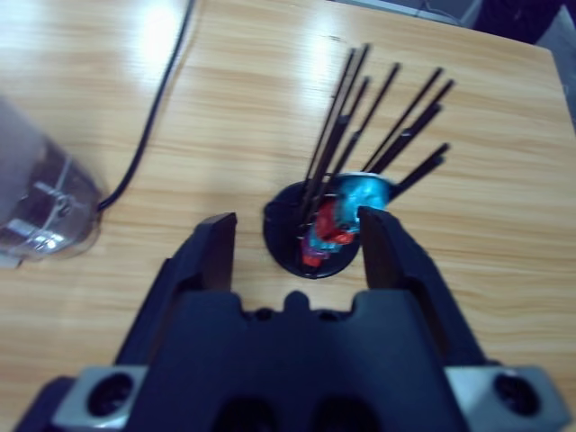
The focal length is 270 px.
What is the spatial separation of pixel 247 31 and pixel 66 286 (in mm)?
376

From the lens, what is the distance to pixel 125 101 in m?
0.311

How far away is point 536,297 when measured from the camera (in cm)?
31.0

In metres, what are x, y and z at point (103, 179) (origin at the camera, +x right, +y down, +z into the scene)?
(-0.204, -0.052, 0.284)

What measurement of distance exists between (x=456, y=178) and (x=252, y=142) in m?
0.261

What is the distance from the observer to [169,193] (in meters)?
0.289

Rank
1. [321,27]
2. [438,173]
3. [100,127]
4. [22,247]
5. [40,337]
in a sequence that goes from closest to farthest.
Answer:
[22,247] → [40,337] → [100,127] → [438,173] → [321,27]

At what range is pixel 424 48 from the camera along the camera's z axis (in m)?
0.396

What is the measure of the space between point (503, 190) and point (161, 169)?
0.420 m

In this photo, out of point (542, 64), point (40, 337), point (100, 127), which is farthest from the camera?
point (542, 64)

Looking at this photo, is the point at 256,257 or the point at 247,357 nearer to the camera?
the point at 247,357

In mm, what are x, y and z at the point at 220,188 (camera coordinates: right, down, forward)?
(-84, -44, 298)

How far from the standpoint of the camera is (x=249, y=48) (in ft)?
1.166

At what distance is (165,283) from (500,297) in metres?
0.363

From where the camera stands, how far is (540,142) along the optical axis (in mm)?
373

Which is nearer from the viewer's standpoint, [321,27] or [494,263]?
[494,263]

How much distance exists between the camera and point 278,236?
11.12 inches

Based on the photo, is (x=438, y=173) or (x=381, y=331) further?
(x=438, y=173)

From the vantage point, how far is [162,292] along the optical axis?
0.070m

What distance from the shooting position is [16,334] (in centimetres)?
23.4

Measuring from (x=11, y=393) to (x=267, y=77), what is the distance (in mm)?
423

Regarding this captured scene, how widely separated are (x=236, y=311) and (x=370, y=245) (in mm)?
62

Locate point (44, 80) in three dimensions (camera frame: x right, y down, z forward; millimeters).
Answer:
(-300, -177, 307)
